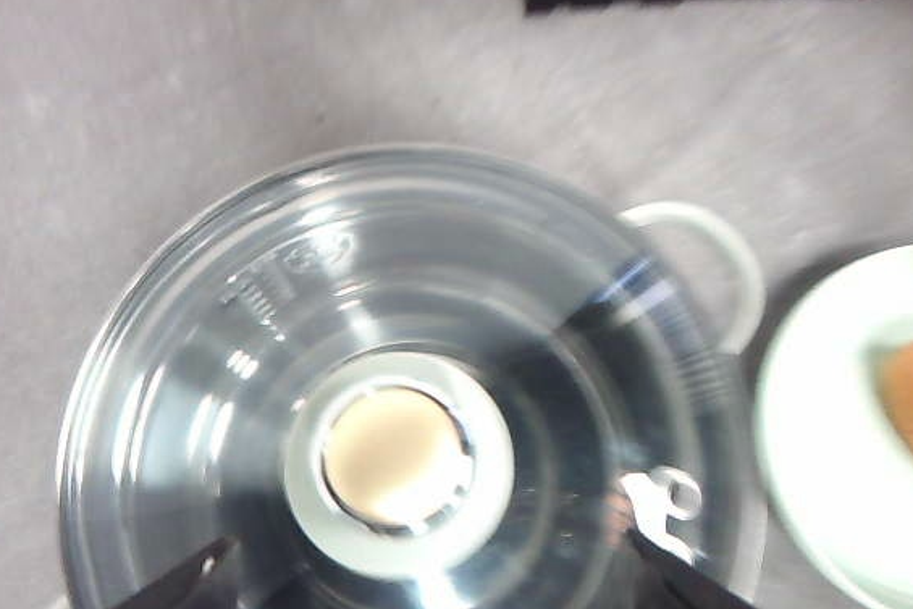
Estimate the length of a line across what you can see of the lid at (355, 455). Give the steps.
Physical span ≈ 24.1 cm
Edges: (60, 455), (748, 455)
Span in pixels = 748 − 60 = 688 px
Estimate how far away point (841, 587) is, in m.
0.370
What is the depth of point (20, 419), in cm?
41.0
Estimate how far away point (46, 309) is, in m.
0.421
